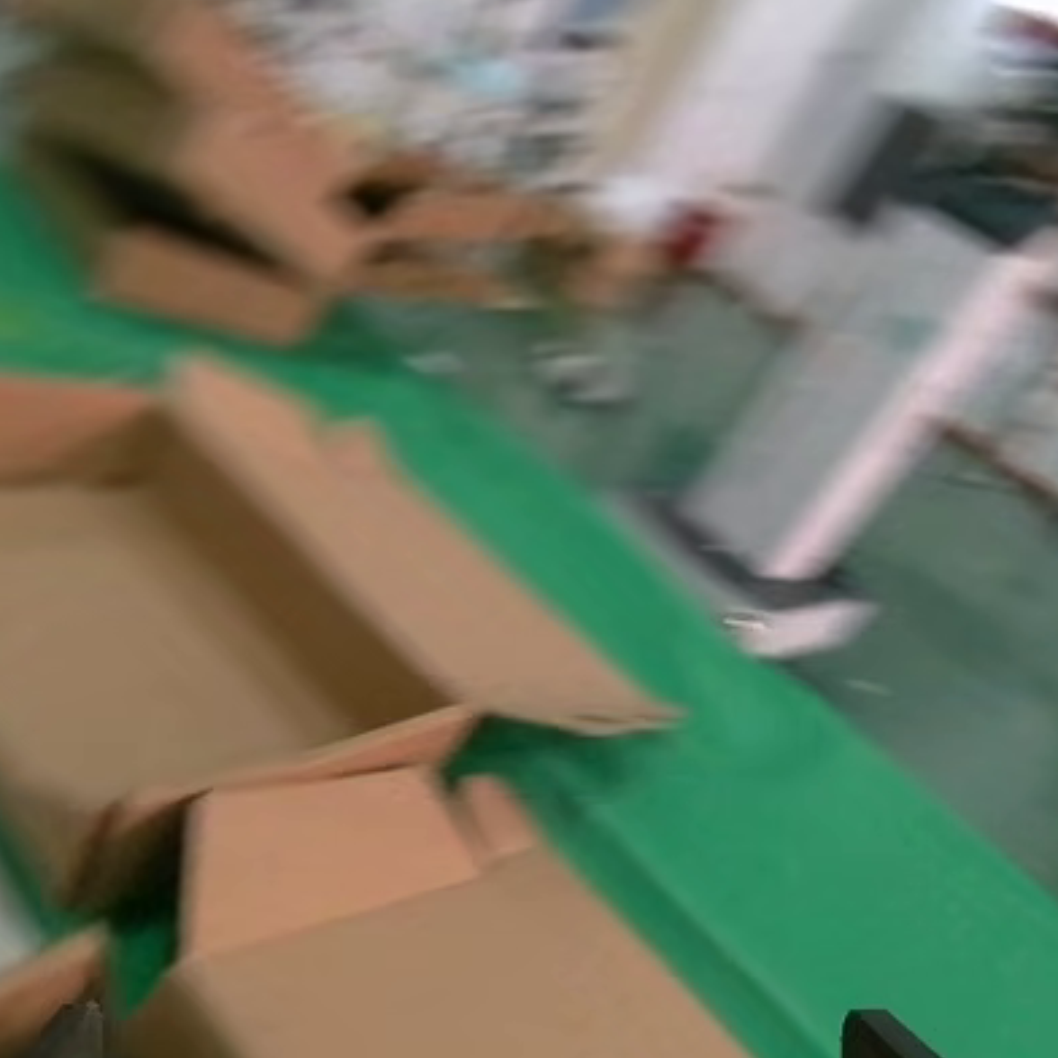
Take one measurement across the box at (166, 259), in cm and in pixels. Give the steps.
Real size ≈ 22.7 cm
Opposite edges: (44, 206), (316, 325)
Apparent size = √((316 - 44)² + (325 - 206)²) = 297 px
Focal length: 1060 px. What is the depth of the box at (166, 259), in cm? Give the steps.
Depth = focal length × real size / apparent size = 1060 × 22.7 / 297 = 81.0 cm
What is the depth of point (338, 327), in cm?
95.0
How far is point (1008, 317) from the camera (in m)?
2.268
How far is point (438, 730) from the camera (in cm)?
42.9
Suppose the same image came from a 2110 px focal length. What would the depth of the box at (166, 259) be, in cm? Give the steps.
Depth = focal length × real size / apparent size = 2110 × 22.7 / 297 = 161.3 cm
